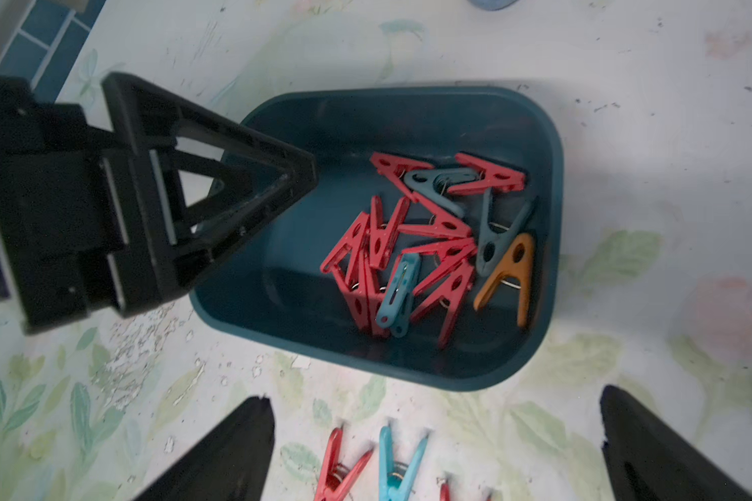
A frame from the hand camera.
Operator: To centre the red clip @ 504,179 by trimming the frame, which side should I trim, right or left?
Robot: left
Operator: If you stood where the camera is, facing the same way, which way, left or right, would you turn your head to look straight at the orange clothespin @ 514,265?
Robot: right
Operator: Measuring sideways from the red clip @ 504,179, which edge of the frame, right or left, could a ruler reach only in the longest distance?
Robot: left
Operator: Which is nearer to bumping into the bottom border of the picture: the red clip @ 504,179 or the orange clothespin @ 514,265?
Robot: the orange clothespin
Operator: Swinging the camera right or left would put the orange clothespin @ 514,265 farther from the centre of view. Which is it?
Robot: left
